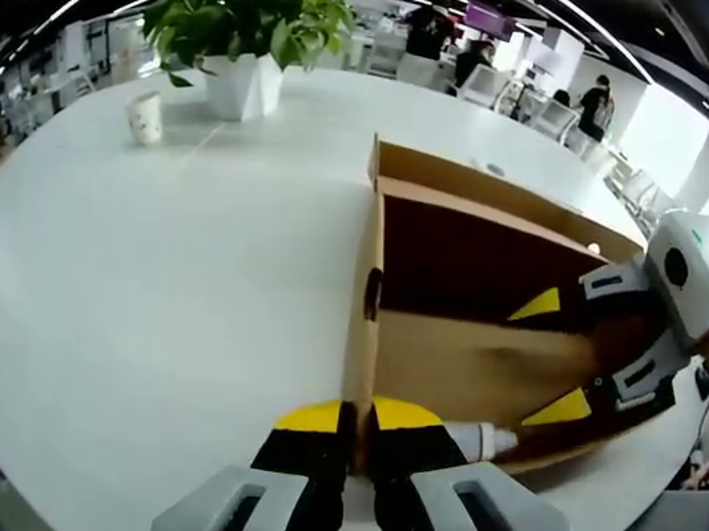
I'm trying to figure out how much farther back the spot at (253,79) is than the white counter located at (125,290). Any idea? 173mm
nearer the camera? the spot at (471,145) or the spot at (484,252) the spot at (484,252)
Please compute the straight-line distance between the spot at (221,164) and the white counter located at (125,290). 209mm
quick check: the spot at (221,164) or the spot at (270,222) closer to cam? the spot at (270,222)
